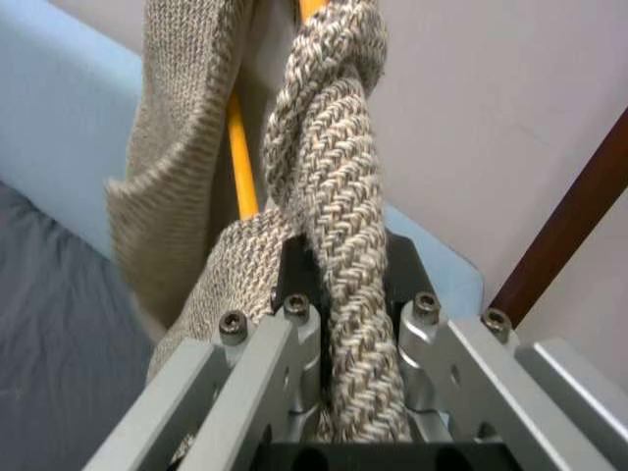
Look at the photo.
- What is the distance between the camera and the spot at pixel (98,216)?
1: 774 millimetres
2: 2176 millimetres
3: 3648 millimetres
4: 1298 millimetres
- 1
